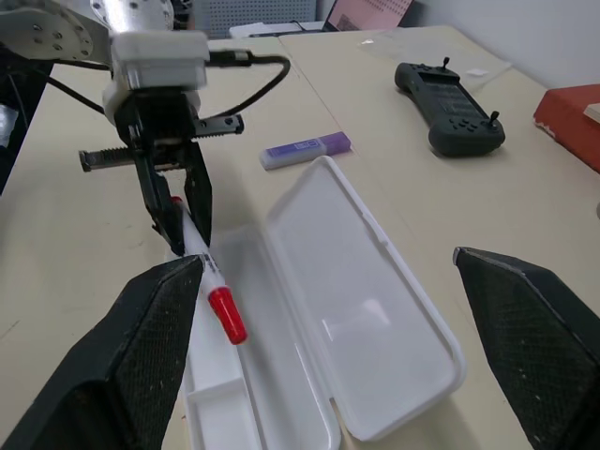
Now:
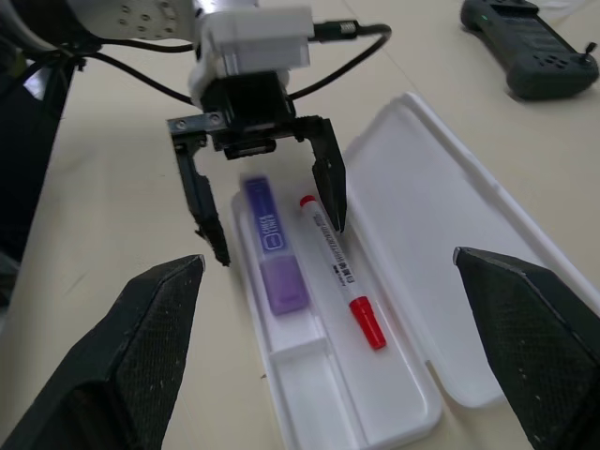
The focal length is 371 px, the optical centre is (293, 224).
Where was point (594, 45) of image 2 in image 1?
[498, 113]
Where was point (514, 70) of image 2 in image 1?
[432, 131]
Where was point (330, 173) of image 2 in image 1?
moved
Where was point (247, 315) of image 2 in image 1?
hidden
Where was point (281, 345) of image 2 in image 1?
[202, 385]
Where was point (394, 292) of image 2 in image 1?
[309, 335]
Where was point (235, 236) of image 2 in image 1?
hidden
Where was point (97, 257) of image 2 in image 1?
[34, 301]
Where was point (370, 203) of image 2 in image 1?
[293, 252]
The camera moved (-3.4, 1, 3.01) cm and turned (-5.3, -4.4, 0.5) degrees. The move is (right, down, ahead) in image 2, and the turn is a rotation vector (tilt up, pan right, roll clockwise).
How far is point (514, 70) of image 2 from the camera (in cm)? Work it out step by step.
In image 1: (432, 131)
Lens distortion: small
Corrected for the turn = (432, 131) rotated by (5.3, 4.4, -0.5) degrees = (469, 88)
Shift in x = 469 - 514 = -45 px
Pixels from centre = 469 - 293 = 176 px
Depth = (focal length * move right - pixels from centre * move ahead) / shift = (371 * (-3.4) - 176 * 3.01) / (-45) = (-1261.4 - 529.76) / (-45) = -1791.16 / (-45) = 39.8 cm
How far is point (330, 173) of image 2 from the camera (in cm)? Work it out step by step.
In image 1: it moved, so can't triangulate
Estimated depth ~ 26.1 cm
